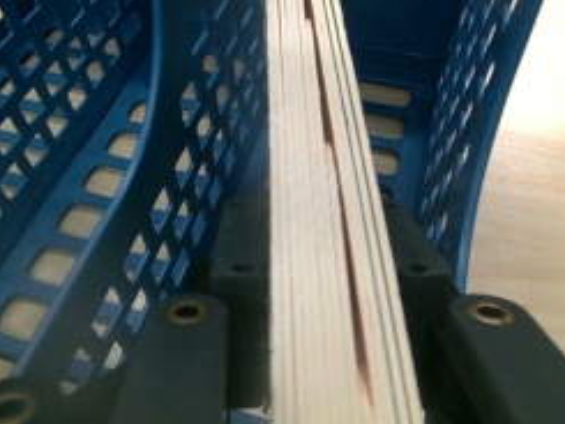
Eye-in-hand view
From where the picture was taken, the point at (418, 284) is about 7.8cm away.
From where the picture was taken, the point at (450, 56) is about 23.3cm away.
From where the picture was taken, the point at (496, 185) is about 24.1cm away.
